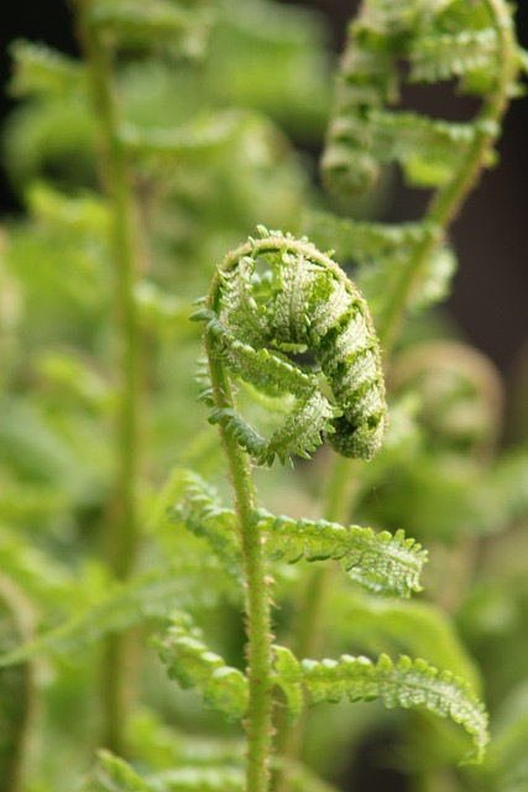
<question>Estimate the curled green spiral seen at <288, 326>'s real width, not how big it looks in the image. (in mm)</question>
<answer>35</answer>
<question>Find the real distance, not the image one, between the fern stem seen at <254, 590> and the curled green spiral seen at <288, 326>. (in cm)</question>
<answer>5.9</answer>
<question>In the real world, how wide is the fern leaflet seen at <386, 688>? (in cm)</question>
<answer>1.1</answer>
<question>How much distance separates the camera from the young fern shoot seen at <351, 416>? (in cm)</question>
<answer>32.9</answer>
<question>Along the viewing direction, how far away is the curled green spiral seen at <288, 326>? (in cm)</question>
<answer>32.9</answer>
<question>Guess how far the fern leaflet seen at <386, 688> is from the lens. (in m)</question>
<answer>0.357</answer>
